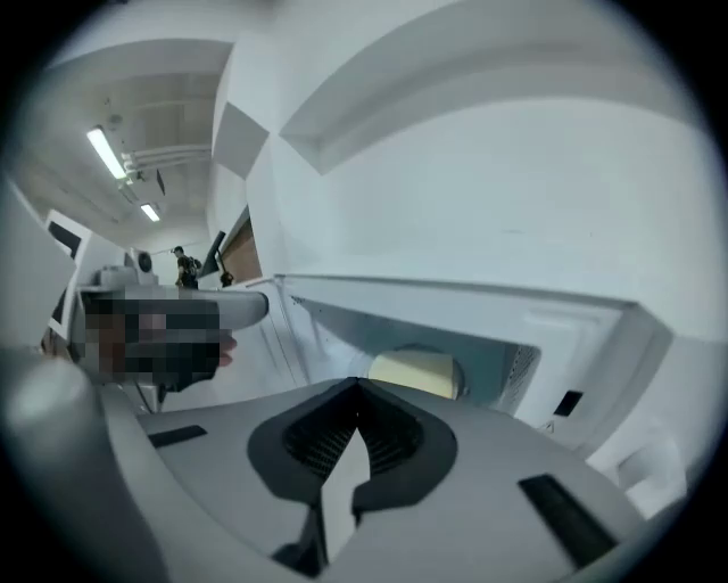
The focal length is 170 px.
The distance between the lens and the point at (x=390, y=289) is 12 cm.
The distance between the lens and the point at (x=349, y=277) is 14 cm.
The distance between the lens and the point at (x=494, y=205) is 29 cm.
